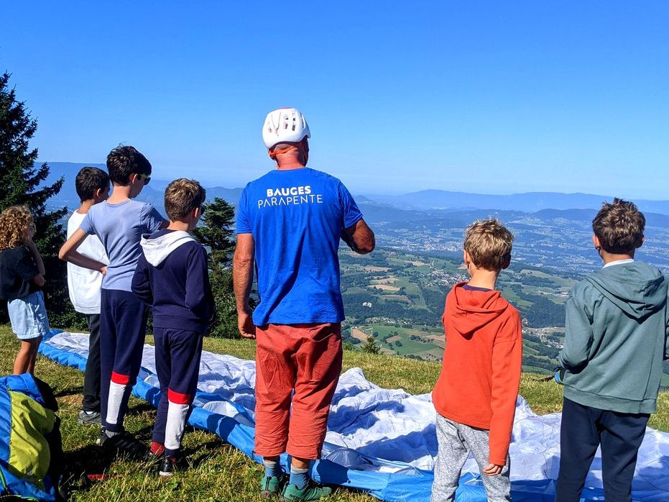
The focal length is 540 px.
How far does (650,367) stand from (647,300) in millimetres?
404

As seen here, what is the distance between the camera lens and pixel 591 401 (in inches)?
126

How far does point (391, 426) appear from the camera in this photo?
546cm

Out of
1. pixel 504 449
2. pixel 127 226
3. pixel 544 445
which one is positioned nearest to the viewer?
pixel 504 449

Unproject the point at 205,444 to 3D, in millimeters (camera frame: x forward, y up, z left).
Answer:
(4466, -1636, 1095)

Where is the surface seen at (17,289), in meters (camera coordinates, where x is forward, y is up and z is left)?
(4.85, -0.36, 2.97)

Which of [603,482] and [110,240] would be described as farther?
[110,240]

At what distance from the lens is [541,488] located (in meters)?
3.88

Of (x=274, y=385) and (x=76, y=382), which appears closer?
(x=274, y=385)

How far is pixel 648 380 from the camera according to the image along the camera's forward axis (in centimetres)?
315

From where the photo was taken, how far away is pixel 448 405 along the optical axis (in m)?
3.06

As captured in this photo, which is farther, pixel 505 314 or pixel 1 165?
pixel 1 165

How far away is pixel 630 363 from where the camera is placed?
317 centimetres

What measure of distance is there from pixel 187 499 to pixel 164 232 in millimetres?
1823

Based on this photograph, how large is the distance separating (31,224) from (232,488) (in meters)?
3.14

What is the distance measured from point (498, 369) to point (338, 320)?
100 centimetres

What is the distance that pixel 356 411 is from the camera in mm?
5791

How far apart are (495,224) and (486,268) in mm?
262

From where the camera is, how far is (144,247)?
12.4 feet

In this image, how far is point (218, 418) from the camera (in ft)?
15.2

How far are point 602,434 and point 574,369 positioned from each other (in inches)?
17.2

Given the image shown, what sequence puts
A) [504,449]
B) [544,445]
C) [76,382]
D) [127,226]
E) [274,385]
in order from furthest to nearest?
[76,382] → [544,445] → [127,226] → [274,385] → [504,449]

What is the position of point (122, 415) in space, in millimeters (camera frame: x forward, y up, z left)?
(4163, -1305, 1685)
